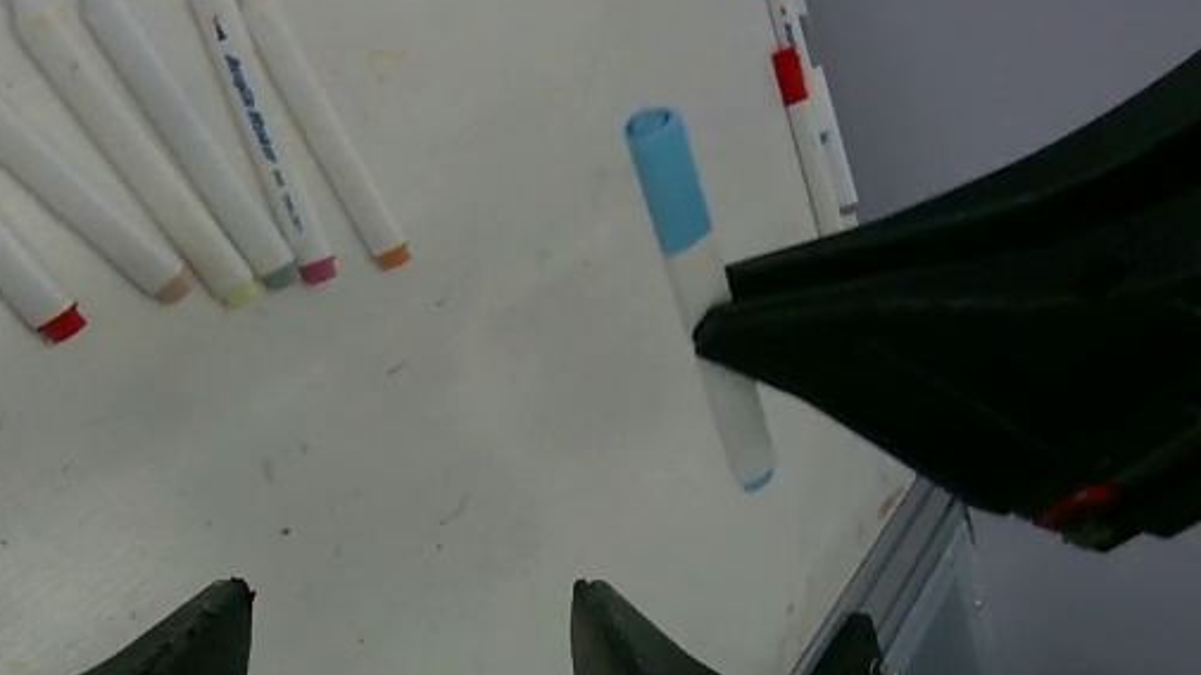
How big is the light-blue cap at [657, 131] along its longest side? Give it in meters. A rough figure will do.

Best guess, 0.03 m.

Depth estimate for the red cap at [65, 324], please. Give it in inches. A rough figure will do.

Estimated at 9 in.

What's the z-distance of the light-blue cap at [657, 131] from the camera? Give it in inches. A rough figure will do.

Close to 7 in.

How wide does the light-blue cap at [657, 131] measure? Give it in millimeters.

12 mm wide.

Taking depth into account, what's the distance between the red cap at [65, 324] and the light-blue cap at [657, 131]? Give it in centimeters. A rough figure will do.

Estimated: 16 cm.

